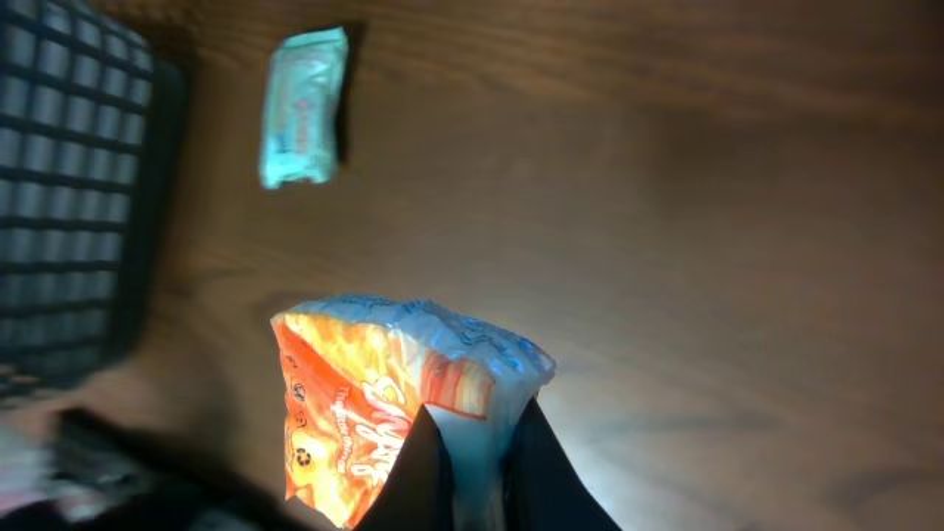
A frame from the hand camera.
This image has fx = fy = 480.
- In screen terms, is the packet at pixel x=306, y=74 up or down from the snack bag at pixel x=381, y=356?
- up
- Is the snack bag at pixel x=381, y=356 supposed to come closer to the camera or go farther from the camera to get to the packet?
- farther
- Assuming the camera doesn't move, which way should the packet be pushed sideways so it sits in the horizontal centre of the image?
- right
